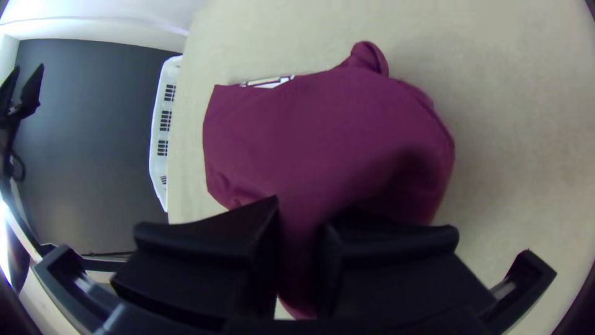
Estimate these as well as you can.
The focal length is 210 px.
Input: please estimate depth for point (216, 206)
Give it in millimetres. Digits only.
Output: 325
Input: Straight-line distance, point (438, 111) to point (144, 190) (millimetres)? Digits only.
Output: 1765
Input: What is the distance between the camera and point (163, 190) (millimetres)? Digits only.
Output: 769
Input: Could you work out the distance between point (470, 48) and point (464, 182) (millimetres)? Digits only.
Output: 90
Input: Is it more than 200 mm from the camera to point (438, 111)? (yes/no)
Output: no
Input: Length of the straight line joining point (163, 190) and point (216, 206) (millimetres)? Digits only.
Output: 633
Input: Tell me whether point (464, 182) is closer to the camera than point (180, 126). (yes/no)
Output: yes
